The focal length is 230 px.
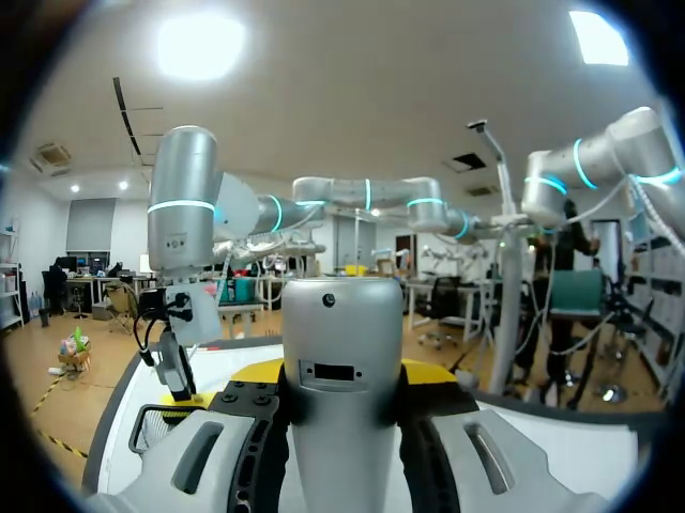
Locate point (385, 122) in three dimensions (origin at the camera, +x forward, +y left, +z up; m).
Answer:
(2.188, -0.429, 1.619)

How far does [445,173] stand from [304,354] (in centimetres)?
402.4

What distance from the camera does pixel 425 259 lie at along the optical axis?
4.047 m

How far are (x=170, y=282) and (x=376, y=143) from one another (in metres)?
3.015

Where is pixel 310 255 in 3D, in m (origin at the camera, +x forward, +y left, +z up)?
(2.236, 0.368, 0.086)

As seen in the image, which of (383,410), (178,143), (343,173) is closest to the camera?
(383,410)

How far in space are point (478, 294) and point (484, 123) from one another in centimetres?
289.2

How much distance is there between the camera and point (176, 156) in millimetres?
194

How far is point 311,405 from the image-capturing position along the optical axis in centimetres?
7.7

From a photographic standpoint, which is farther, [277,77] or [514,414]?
[277,77]

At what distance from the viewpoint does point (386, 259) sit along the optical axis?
4571 millimetres

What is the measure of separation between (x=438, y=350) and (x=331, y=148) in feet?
9.825

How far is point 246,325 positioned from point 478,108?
113.50 inches

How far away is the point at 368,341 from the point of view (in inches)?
3.02

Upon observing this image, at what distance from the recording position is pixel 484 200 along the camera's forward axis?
4051mm

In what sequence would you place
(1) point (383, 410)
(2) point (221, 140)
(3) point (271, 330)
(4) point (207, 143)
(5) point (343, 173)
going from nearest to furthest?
(1) point (383, 410), (4) point (207, 143), (2) point (221, 140), (3) point (271, 330), (5) point (343, 173)

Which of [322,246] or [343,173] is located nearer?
[322,246]

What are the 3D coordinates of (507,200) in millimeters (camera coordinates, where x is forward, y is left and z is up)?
(824, -733, 296)

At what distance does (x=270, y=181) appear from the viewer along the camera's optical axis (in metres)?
3.875

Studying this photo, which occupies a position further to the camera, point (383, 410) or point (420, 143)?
point (420, 143)

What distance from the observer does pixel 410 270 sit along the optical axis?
4.959 metres

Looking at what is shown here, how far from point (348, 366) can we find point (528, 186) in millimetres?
559

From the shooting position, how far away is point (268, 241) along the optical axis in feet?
5.137
